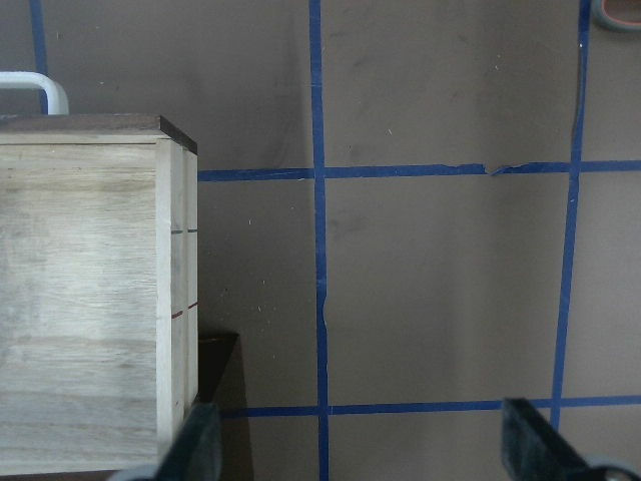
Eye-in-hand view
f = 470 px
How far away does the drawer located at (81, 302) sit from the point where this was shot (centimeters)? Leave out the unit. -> 32.9
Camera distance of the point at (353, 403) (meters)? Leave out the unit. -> 0.471
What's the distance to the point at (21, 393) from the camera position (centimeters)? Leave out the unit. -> 33.0
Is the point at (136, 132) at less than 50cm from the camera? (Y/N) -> Y.
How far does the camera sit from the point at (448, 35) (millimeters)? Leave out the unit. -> 409
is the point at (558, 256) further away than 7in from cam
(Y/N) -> Y.
